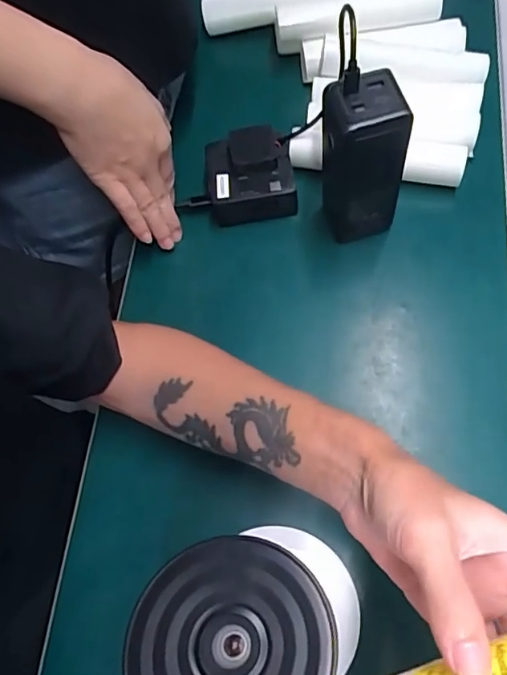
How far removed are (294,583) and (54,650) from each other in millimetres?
249

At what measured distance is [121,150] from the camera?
15.42 inches

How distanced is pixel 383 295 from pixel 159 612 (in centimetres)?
32.9

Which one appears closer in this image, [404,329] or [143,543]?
[143,543]

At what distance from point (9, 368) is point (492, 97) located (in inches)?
19.14

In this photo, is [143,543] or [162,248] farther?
[162,248]

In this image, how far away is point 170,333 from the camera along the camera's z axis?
366 mm

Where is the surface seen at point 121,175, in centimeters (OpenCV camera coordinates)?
(-10.1, -12.5, 41.6)

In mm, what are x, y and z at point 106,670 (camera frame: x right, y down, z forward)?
(-105, 239, 349)

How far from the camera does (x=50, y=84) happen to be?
0.345 m

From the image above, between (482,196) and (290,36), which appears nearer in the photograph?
(482,196)

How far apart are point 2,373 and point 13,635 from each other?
188mm

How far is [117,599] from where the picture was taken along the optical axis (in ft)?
1.210

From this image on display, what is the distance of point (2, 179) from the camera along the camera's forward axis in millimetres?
431

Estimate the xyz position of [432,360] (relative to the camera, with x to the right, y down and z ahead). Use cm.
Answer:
(15.4, 2.0, 41.3)

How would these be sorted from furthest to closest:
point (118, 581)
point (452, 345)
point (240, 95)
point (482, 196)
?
point (240, 95) → point (482, 196) → point (452, 345) → point (118, 581)

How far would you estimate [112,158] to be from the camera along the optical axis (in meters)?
0.395

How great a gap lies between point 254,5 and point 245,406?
1.533 ft

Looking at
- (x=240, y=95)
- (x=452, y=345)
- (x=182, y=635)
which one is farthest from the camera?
(x=240, y=95)

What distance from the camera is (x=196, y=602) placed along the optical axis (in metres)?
0.204

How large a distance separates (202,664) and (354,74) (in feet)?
1.176

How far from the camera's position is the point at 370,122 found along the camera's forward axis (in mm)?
351

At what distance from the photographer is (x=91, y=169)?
0.400 meters
